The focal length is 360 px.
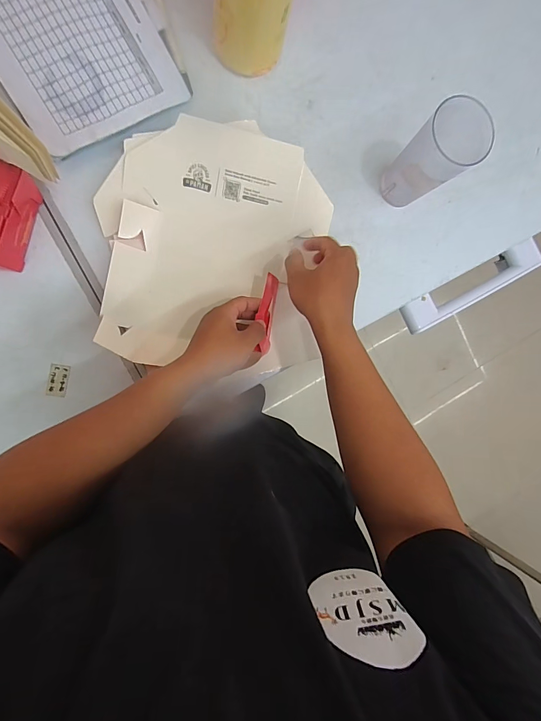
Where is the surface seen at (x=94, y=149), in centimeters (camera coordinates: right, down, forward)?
(-23.1, -27.7, 47.0)

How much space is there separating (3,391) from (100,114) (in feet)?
1.261

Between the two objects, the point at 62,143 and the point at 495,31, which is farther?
the point at 495,31

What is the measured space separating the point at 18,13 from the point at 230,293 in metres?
0.422

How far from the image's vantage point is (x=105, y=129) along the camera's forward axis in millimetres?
472

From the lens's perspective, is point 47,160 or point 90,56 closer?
point 47,160

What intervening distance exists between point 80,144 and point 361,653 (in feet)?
1.962

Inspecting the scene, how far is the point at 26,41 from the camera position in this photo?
443 millimetres

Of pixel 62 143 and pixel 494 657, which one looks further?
pixel 62 143

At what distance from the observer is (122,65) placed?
0.471 metres

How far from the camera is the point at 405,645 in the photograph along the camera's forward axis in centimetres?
21.3

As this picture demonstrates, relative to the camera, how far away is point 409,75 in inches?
22.15

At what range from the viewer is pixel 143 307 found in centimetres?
48.8

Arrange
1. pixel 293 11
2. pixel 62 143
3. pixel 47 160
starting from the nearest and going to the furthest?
pixel 47 160 < pixel 62 143 < pixel 293 11

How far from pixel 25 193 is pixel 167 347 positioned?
24.6cm

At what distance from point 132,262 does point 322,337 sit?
278 mm

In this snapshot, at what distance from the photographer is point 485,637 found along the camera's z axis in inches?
9.70

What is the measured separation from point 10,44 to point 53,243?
0.772 feet

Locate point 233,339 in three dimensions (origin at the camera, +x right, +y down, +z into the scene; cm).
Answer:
(-4.4, -2.6, 43.2)

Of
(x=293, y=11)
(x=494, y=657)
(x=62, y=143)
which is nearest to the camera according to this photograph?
(x=494, y=657)

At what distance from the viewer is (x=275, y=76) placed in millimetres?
526

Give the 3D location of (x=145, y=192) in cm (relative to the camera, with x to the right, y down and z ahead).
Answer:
(-16.9, -22.6, 48.2)

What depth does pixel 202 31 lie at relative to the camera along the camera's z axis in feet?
1.680
